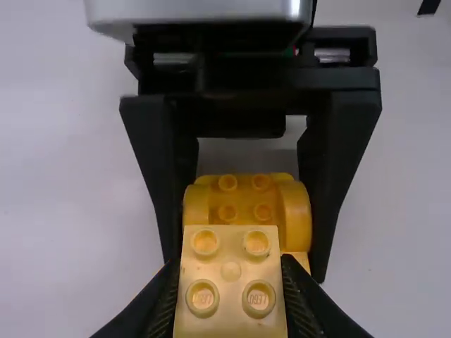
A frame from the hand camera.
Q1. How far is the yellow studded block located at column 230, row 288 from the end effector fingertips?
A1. 0.4 inches

